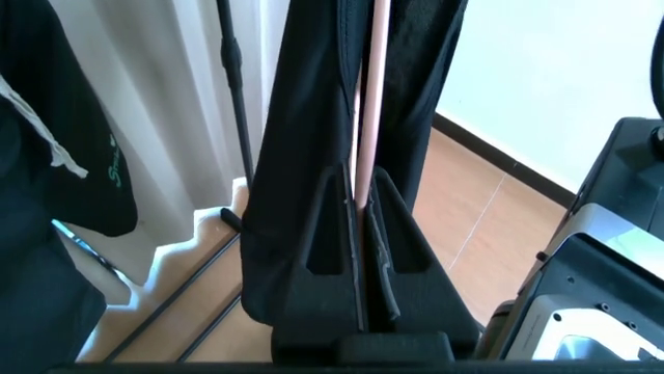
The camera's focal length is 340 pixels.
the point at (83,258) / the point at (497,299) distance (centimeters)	134
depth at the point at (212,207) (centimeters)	125
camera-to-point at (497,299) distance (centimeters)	124
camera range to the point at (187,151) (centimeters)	95
